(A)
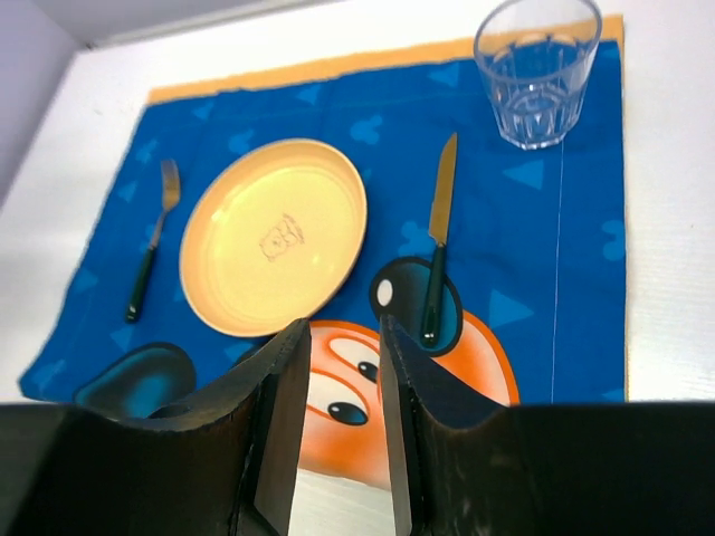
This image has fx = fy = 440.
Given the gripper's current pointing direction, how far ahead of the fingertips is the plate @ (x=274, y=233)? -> approx. 22.3 cm
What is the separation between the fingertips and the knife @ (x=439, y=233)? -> approx. 23.6 cm
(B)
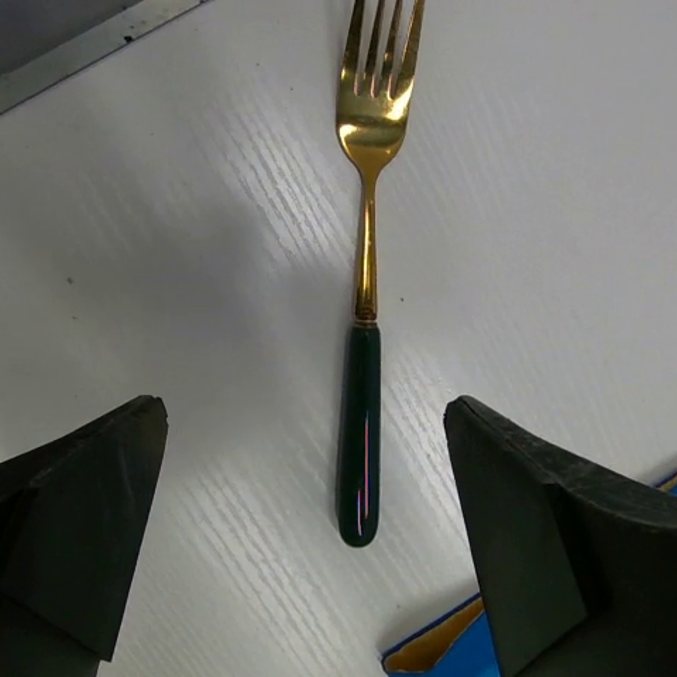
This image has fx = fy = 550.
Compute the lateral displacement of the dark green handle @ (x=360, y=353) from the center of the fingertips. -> 1.7 cm to the right
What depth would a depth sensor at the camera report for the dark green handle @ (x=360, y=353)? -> approx. 18.9 cm
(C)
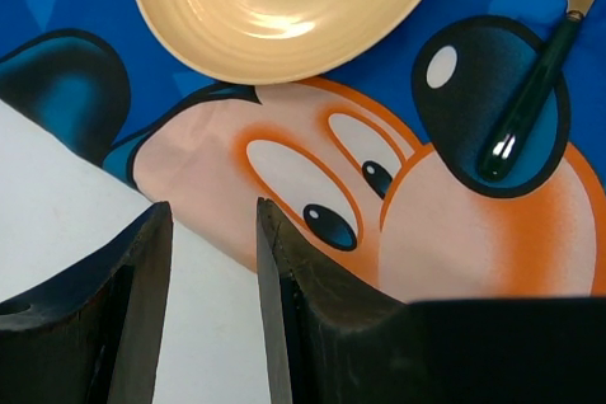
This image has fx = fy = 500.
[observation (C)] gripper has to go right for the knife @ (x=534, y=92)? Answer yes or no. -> yes
